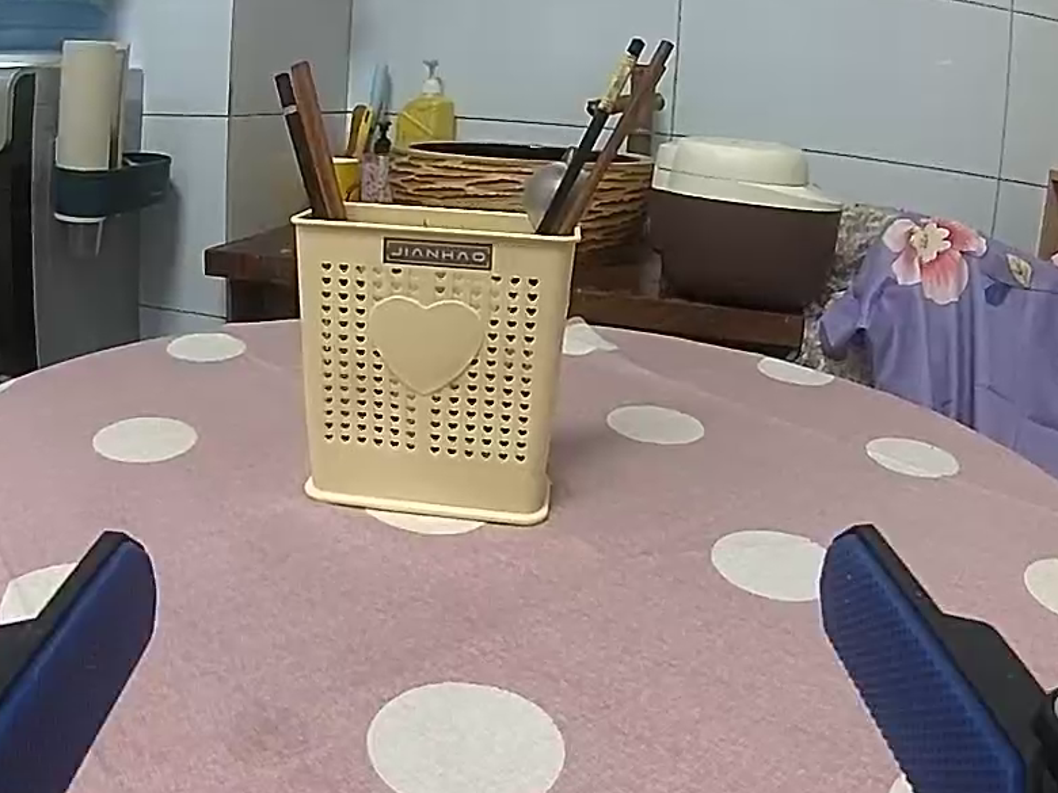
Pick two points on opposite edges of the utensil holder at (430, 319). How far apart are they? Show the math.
Real span: about 13.1 cm
Edge pixels: (301, 345), (558, 373)
Span in pixels = sqrt((558 - 301)^2 + (373 - 345)^2) = 259 px
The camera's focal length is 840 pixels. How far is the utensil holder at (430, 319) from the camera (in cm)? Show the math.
Depth = focal length * real span / span in pixels = 840 * 13.1 / 259 = 42.5 cm
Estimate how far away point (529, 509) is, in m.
0.434
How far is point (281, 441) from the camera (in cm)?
51.6
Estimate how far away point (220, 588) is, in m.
0.351
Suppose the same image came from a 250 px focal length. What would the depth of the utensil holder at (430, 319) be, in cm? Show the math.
Depth = focal length * real span / span in pixels = 250 * 13.1 / 259 = 12.6 cm
